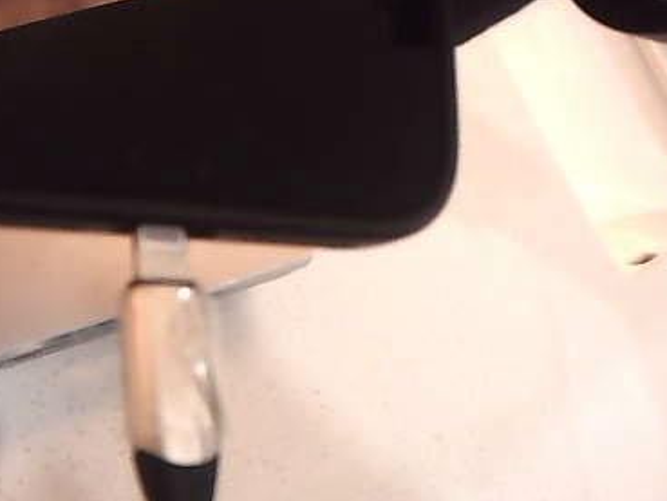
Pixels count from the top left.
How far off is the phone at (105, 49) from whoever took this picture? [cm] 9
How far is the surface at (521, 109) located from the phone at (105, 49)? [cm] 48
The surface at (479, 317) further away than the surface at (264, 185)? Yes.
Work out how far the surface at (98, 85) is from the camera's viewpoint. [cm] 8
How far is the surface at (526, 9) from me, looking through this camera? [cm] 65
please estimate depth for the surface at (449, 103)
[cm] 11
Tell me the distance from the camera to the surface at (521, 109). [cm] 54
